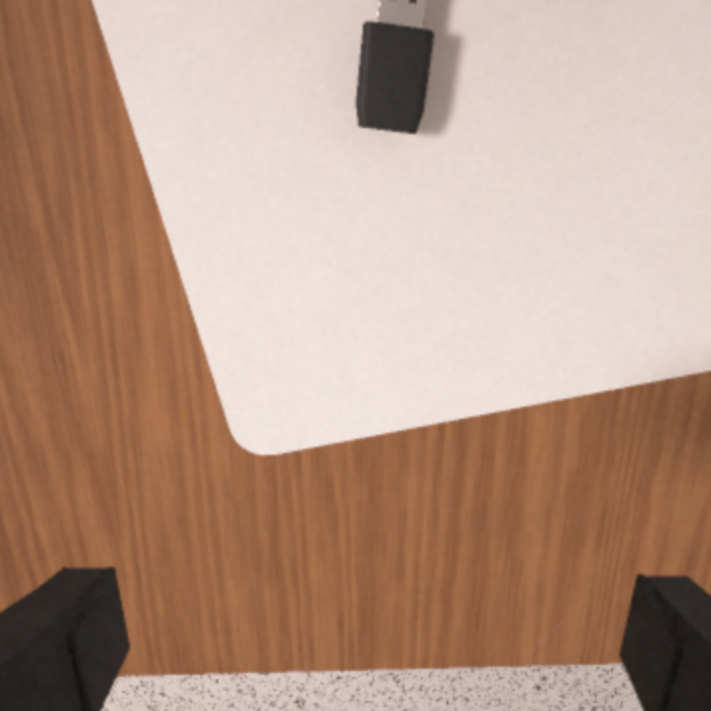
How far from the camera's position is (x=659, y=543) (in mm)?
241

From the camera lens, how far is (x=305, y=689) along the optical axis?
1.08 meters

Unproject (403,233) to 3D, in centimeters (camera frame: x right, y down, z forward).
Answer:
(1.5, -3.6, 20.3)

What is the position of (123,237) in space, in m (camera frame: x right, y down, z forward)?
(-0.068, -0.034, 0.204)

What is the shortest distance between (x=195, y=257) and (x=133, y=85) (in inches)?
1.87

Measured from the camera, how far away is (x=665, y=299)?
21.0cm

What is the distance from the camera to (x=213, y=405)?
8.71 inches

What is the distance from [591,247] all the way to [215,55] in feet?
0.40

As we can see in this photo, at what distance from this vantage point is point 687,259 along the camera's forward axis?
206 millimetres

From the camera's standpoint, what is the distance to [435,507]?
23.5 centimetres

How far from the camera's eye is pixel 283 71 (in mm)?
189

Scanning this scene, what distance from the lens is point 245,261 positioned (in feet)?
0.68

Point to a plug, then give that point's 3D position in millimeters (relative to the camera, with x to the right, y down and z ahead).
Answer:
(395,57), at (11, -77, 180)
